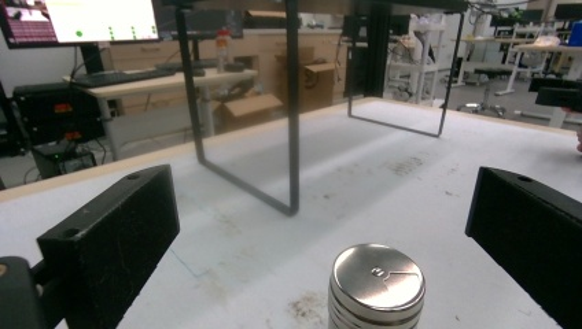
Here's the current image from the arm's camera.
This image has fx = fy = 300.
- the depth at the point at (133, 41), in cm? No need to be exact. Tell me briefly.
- The point at (133, 41) sits 148 centimeters from the camera.
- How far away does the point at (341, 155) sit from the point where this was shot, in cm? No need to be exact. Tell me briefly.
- The point at (341, 155) lies at roughly 46 centimeters from the camera.
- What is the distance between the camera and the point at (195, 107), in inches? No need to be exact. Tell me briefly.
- From the viewpoint of this photo, the point at (195, 107) is 16 inches away.
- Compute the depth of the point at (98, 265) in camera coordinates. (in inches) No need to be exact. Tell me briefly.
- The point at (98, 265) lies at roughly 2 inches from the camera.
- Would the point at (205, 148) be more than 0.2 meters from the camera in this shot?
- Yes.
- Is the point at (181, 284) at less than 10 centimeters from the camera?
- No.
